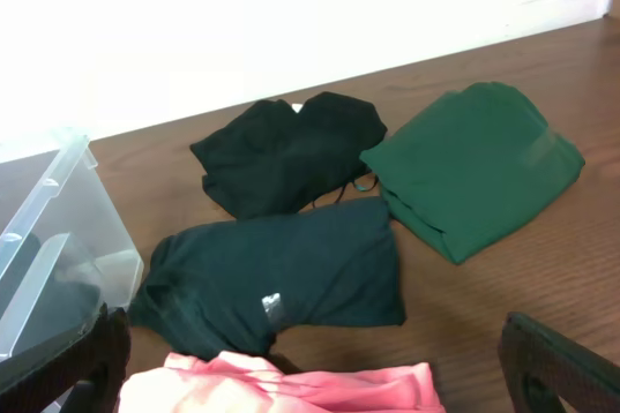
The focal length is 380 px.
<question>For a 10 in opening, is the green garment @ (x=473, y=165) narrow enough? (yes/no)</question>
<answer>Yes.</answer>
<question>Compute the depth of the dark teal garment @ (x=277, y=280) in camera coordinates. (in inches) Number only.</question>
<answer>10.3</answer>
